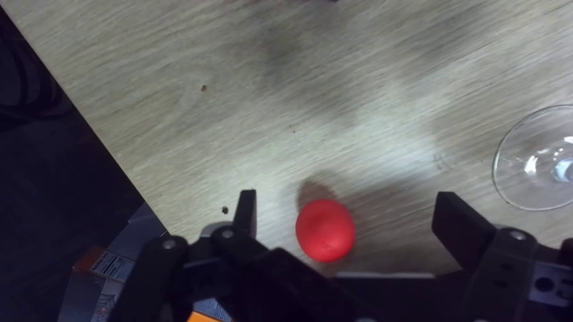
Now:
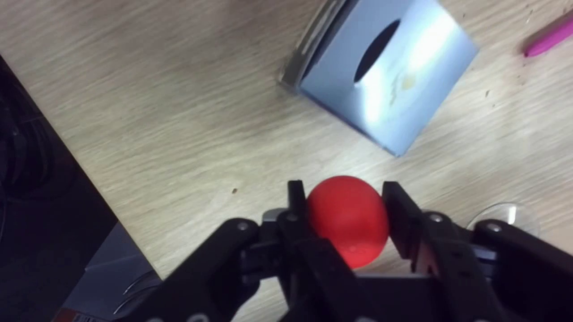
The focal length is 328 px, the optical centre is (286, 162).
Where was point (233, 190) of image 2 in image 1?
[203, 88]
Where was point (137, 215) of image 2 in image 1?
[103, 117]
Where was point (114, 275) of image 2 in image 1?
[150, 225]
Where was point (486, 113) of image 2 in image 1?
out of view
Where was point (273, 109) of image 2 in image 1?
out of view
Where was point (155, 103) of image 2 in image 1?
out of view
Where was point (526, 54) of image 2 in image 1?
out of view
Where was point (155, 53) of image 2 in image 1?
out of view
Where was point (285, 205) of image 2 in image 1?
[264, 107]
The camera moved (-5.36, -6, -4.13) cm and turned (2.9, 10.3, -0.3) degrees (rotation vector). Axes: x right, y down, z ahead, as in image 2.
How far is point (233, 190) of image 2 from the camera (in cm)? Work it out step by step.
Match in image 1: (203, 88)
Lens distortion: small
Without the rotation = (203, 88) rotated by (-2.9, -10.3, 0.3) degrees = (138, 100)
Disparity in x = 138 - 233 = -95 px
Pixels from centre = 138 - 286 = -148 px
Depth = (focal length × move right - pixels from centre × move ahead) / disparity = (328 × (-5.36) - (-148) × (-4.13)) / (-95) = (-1758.08 - 611.24) / (-95) = -2369.32 / (-95) = 24.9 cm
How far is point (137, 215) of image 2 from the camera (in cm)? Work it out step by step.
Match in image 1: (103, 117)
Lens distortion: small
Without the rotation = (103, 117) rotated by (-2.9, -10.3, 0.3) degrees = (18, 128)
Disparity in x = 18 - 137 = -119 px
Pixels from centre = 18 - 286 = -268 px
Depth = (focal length × move right - pixels from centre × move ahead) / disparity = (328 × (-5.36) - (-268) × (-4.13)) / (-119) = (-1758.08 - 1106.84) / (-119) = -2864.92 / (-119) = 24.1 cm
